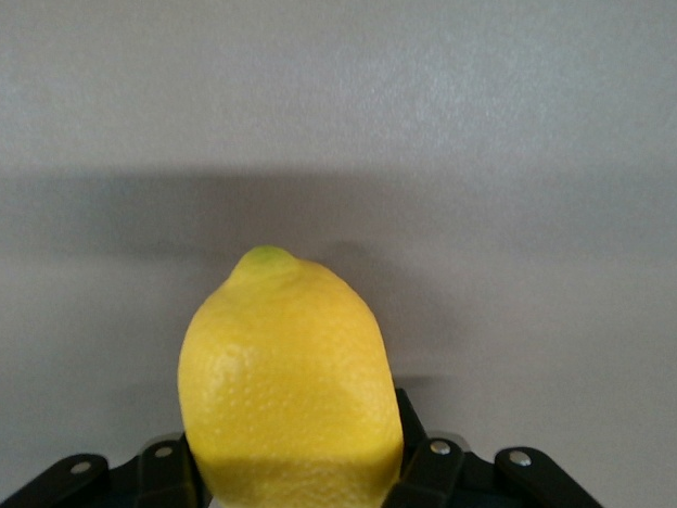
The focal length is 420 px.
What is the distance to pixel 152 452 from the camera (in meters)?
0.113

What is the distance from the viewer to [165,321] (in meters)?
0.155

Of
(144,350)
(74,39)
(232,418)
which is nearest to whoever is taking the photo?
(232,418)

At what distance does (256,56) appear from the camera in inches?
5.29

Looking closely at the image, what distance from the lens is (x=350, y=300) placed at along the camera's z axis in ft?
0.388

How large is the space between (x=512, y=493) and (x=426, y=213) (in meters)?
0.086

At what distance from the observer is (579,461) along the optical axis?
0.167 meters

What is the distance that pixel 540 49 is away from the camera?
13.3 cm

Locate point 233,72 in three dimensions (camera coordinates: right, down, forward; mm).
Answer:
(-34, -59, 135)

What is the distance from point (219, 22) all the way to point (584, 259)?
0.147 m

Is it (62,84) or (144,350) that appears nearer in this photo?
(62,84)

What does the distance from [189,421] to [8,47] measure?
132mm

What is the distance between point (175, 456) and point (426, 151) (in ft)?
0.388

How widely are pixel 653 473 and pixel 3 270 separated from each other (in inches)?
10.33

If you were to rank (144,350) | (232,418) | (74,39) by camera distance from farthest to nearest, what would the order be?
(144,350) > (74,39) > (232,418)

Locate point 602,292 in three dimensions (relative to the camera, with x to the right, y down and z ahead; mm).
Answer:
(96, 14, 151)

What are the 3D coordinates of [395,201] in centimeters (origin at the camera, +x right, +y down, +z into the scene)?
(2.0, -1.8, 14.4)

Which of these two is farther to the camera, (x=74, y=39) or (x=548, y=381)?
(x=548, y=381)

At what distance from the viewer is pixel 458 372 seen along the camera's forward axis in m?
0.159

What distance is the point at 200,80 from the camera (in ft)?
0.446

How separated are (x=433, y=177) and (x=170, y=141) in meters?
0.089

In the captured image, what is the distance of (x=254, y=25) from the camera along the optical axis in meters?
0.132
